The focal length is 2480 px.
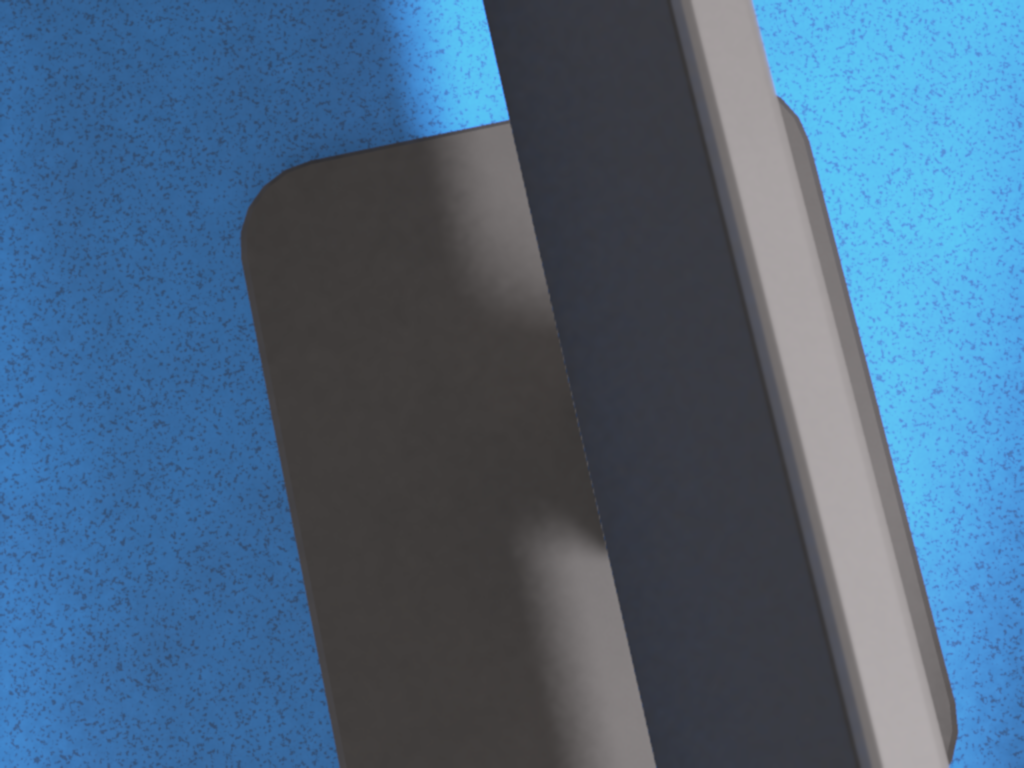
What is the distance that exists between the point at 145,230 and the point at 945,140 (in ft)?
0.782

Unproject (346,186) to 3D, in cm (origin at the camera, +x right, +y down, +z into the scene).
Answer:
(-4.8, -5.8, 72.5)

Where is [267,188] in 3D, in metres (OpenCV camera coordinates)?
(-0.071, -0.057, 0.726)

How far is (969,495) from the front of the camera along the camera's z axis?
70.9 centimetres

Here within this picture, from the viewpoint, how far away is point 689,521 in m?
0.399

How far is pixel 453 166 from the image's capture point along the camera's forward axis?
2.384ft

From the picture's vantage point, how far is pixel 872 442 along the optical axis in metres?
0.703

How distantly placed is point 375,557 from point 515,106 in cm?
14.8

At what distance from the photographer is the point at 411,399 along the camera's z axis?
0.709m

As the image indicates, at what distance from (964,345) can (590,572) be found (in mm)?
129

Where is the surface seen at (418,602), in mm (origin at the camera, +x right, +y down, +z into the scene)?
(-26, 61, 694)

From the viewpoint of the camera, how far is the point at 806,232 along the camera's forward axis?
0.278 m

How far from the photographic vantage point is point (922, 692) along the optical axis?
26.5 centimetres

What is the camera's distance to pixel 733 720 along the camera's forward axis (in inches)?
15.56

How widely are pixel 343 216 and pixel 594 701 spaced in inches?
6.25

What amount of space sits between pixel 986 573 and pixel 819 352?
44.4 cm

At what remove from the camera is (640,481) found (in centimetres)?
47.7

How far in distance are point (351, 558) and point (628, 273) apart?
0.979 ft
